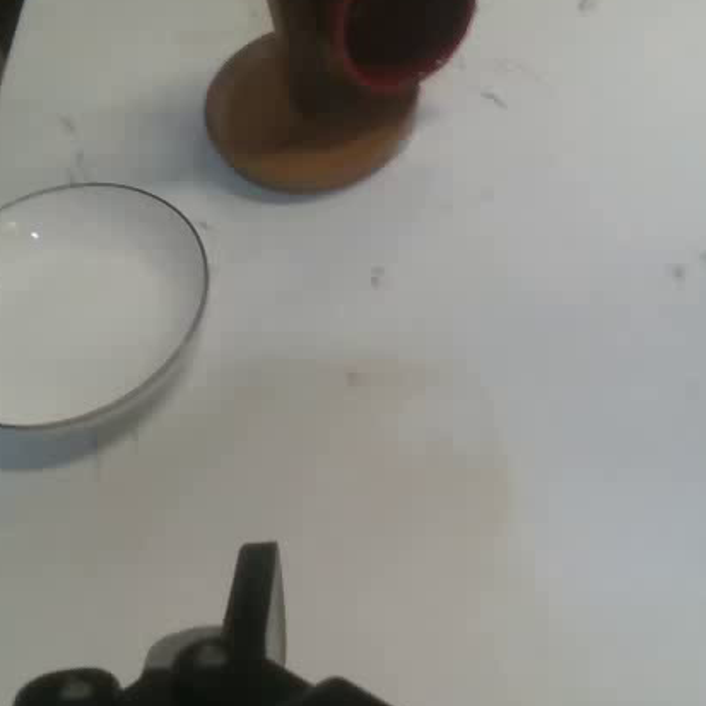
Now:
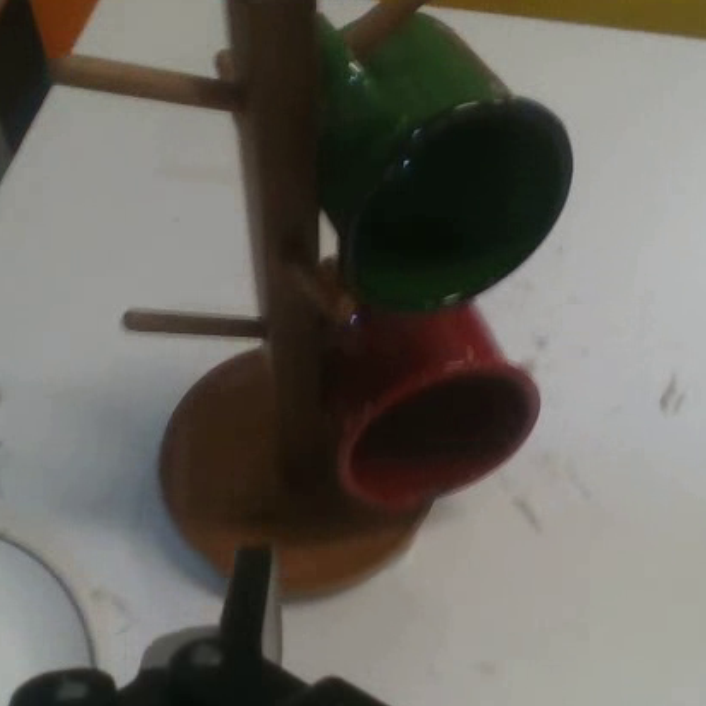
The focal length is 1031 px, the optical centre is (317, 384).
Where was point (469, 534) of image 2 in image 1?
[455, 120]
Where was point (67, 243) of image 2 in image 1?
[92, 16]
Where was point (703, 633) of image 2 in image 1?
[645, 134]
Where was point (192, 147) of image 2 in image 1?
out of view
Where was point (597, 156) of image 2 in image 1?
out of view
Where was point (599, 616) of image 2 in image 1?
[564, 144]
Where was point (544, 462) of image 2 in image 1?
[502, 62]
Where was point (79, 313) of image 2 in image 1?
[115, 58]
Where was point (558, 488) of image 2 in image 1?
[516, 75]
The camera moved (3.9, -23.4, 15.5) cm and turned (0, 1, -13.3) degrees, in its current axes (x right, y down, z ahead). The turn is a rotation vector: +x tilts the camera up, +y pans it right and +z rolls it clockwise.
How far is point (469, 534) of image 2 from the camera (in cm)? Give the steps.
Match in image 1: (455, 120)
Lens distortion: small
Without the rotation = (455, 120) rotated by (0, -1, 13.3) degrees = (494, 157)
Parallax in y = 157 − 534 = -377 px
Pixels from centre = 157 − 384 = -227 px
Depth = (focal length × move down − pixels from centre × move ahead) ÷ parallax = (1031 × (-23.4) − (-227) × 15.5) ÷ (-377) = (-24125.4 − (-3518.5)) ÷ (-377) = -20606.9 ÷ (-377) = 54.7 cm
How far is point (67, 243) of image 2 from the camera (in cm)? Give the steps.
Match in image 1: (92, 16)
Lens distortion: small
Without the rotation = (92, 16) rotated by (0, -1, 13.3) degrees = (164, -29)
Parallax in y = -29 − 243 = -272 px
Pixels from centre = -29 − 384 = -413 px
Depth = (focal length × move down − pixels from centre × move ahead) ÷ parallax = (1031 × (-23.4) − (-413) × 15.5) ÷ (-272) = (-24125.4 − (-6401.5)) ÷ (-272) = -17723.9 ÷ (-272) = 65.2 cm
